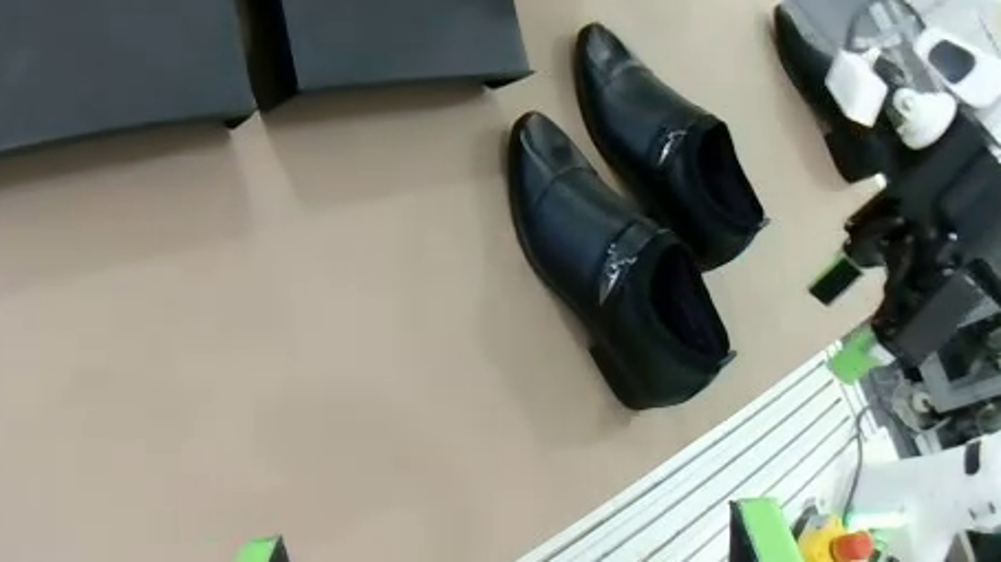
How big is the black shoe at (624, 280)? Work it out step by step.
True size ≈ 26.8 cm
Edges: (519, 119), (696, 391)
Apparent size = √((696 − 519)² + (391 − 119)²) = 325 px
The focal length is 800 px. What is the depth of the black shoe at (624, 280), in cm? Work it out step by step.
Depth = focal length × true size ÷ apparent size = 800 × 26.8 ÷ 325 = 66.0 cm
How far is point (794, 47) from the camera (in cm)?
100.9
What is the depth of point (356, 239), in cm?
57.4
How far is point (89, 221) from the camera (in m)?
0.464
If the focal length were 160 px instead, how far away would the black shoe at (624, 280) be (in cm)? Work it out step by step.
Depth = focal length × true size ÷ apparent size = 160 × 26.8 ÷ 325 = 13.2 cm
